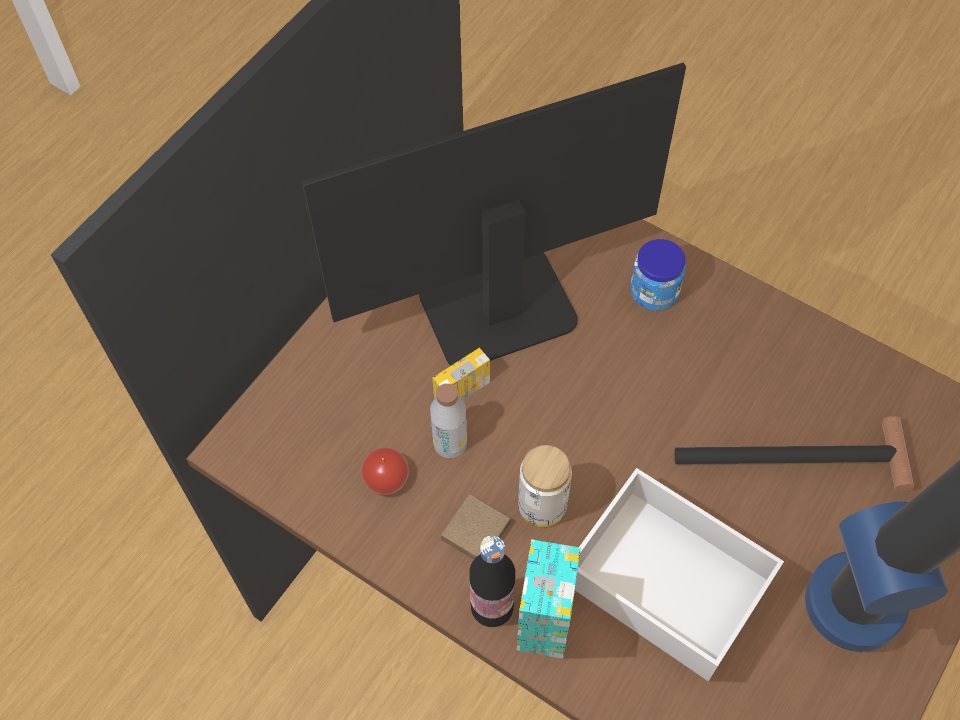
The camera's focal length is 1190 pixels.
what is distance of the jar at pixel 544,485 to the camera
The camera is 1.60 m from the jar at pixel 544,485.
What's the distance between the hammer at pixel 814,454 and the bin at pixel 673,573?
Somewhere around 0.28 m.
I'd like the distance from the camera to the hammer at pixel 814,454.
Around 1.75 m.
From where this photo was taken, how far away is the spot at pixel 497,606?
1.57 m from the camera.
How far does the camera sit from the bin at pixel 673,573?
Estimated at 1.68 m.
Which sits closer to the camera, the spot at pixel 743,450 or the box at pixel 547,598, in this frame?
Pretty sure it's the box at pixel 547,598.
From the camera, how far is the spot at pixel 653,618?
About 1.58 m.
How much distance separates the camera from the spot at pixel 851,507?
It's roughly 1.73 m from the lens.
